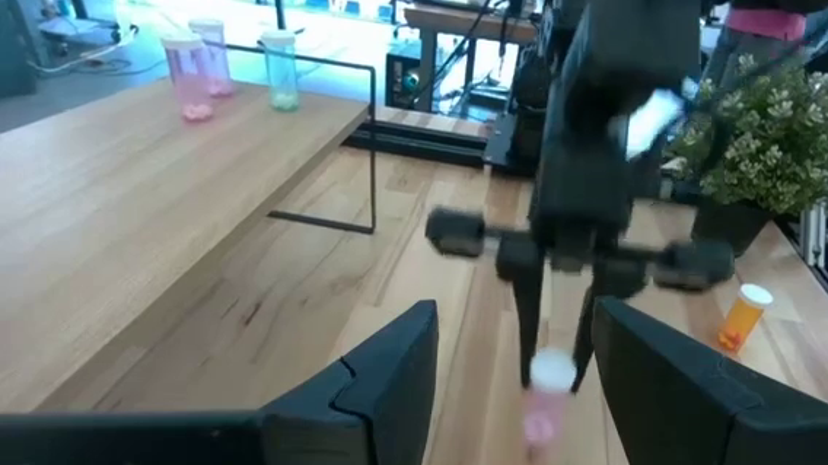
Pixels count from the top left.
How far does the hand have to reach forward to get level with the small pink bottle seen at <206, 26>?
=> 32.5 cm.
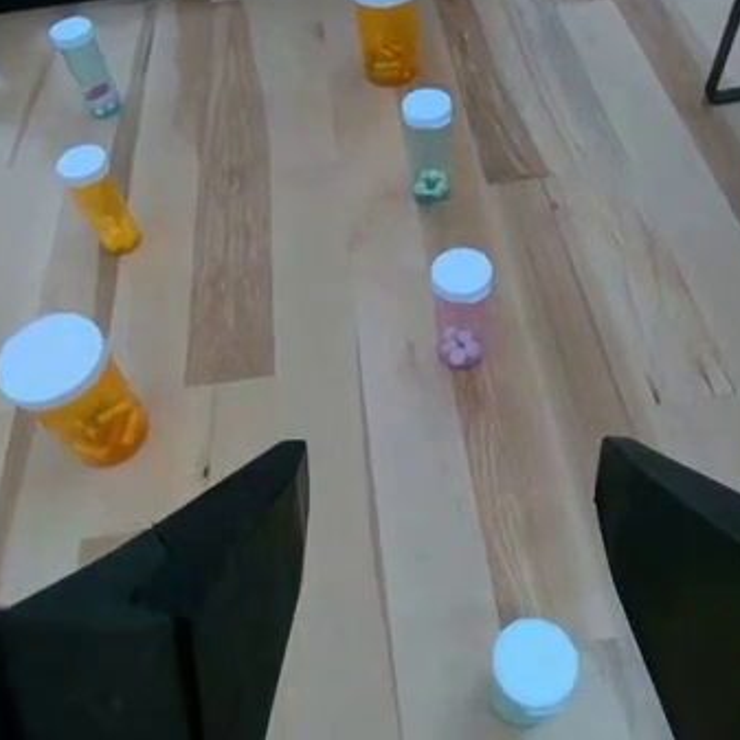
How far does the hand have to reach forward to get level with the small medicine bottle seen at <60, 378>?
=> 17.1 cm.
